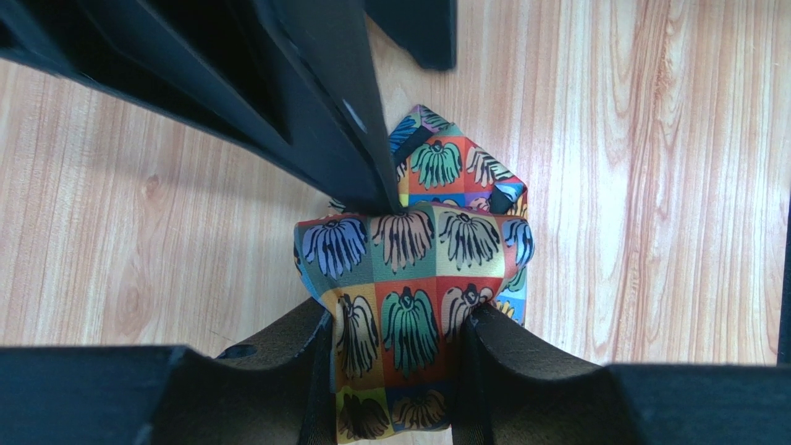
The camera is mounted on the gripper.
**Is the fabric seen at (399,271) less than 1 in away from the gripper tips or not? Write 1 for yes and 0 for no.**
0

